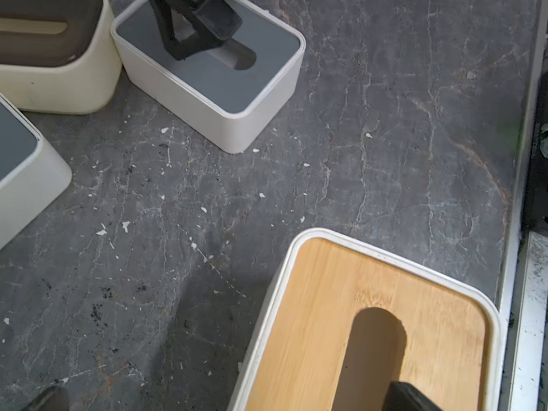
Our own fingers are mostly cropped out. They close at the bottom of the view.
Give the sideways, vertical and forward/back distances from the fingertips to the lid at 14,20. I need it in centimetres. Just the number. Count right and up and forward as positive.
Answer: [-22, 11, 33]
